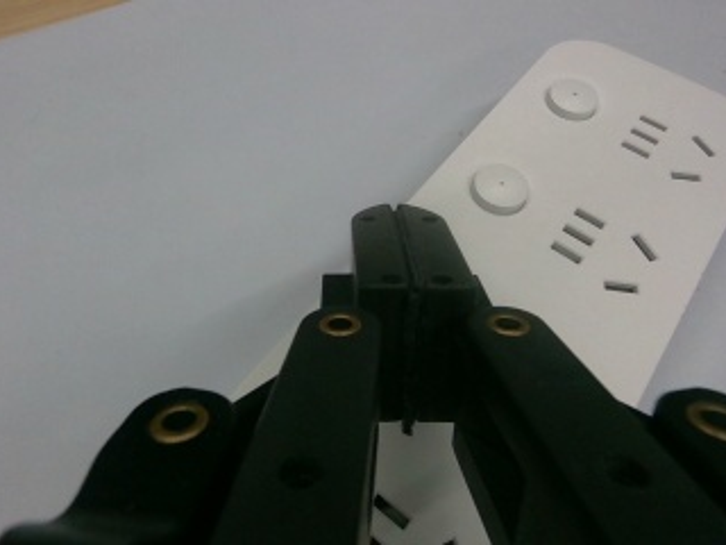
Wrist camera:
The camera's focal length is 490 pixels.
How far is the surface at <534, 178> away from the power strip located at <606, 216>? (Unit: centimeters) 2.0 cm.
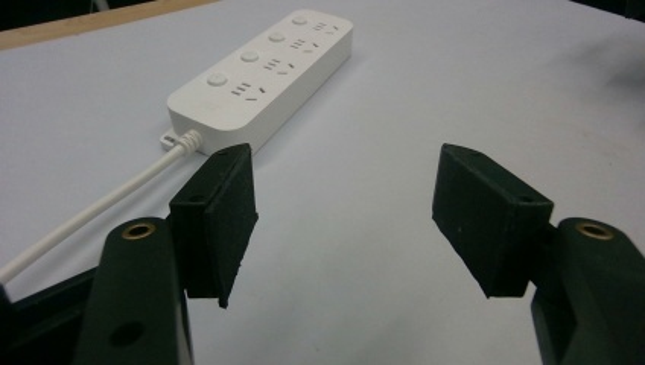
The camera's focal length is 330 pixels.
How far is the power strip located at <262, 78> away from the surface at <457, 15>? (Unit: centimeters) 32.9 cm.
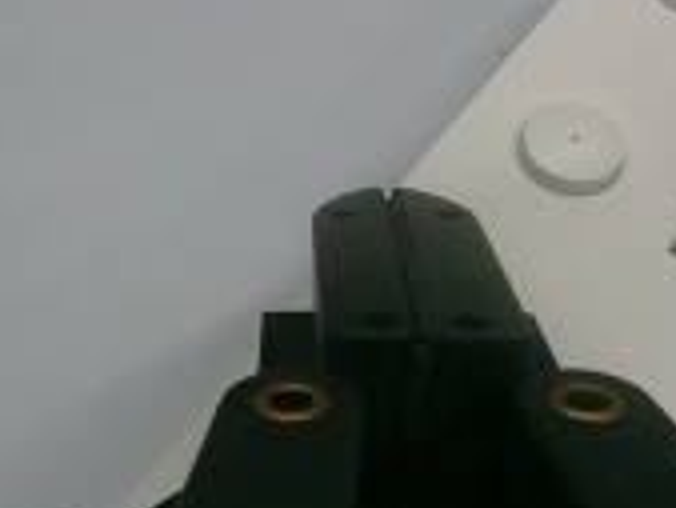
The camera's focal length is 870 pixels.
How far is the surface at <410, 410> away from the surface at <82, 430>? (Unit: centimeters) 7.5 cm.
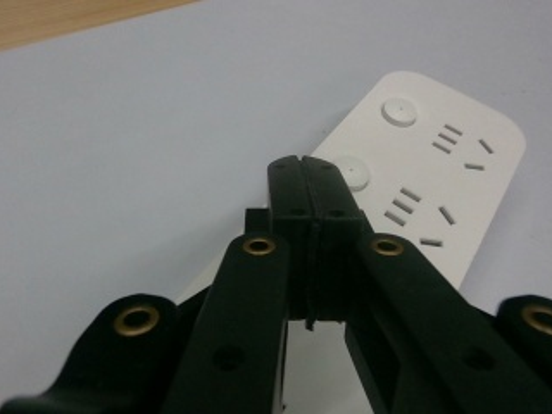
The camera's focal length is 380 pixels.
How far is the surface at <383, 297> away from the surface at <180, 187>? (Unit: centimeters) 12.4 cm.
